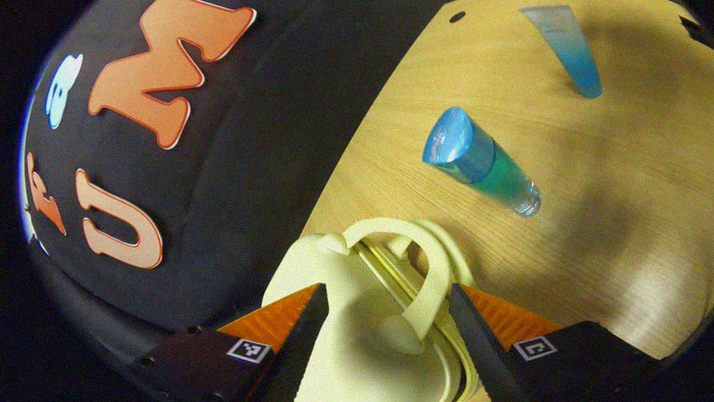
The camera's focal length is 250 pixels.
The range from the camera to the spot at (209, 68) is 41 cm.
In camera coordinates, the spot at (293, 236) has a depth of 70 cm.
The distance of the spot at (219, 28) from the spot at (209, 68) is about 11 cm.
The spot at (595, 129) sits 16 cm from the camera.
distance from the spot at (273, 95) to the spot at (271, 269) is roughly 56 cm
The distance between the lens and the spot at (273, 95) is 52 cm.
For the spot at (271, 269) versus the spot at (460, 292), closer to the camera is the spot at (460, 292).
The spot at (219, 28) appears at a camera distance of 35 cm.
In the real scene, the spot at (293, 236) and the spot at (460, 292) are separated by 63 cm, point to point.
